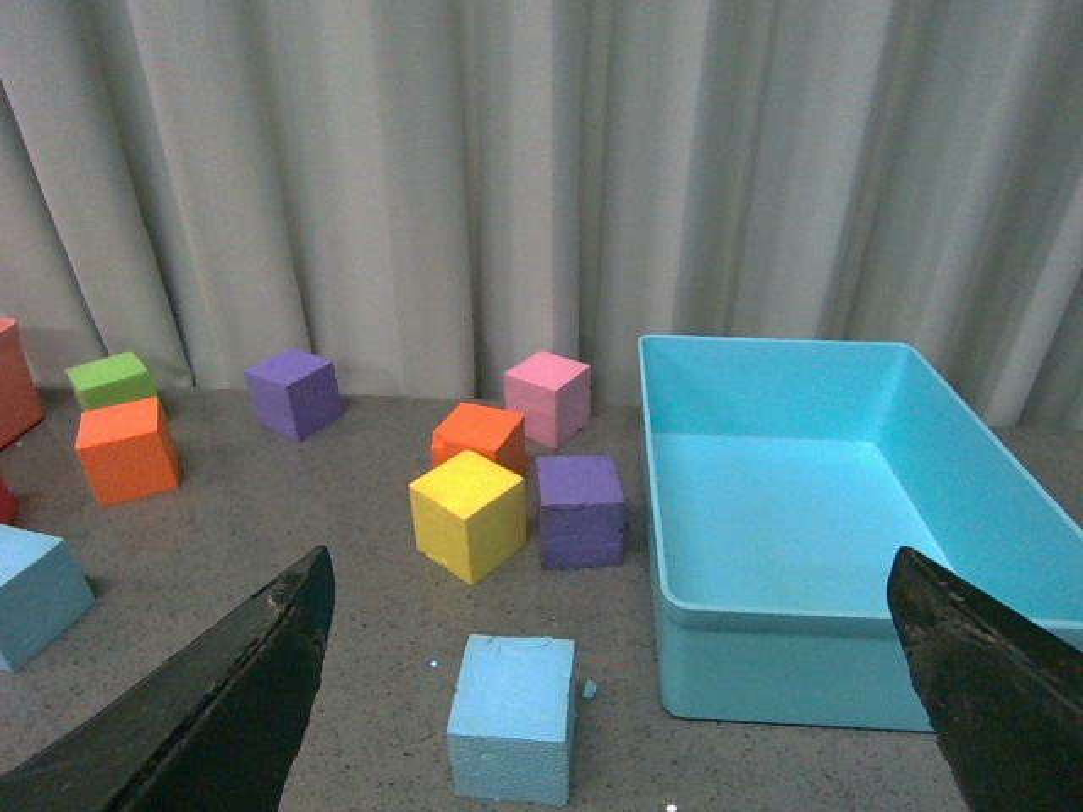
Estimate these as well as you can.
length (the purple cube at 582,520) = 0.082 m
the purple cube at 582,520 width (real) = 0.058 m
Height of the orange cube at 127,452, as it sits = 0.064 m
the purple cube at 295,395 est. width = 0.083 m
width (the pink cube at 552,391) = 0.082 m
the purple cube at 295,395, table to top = 0.063 m
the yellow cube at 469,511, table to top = 0.066 m
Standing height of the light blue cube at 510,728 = 0.057 m
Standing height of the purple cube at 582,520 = 0.063 m
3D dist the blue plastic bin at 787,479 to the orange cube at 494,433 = 0.262 m
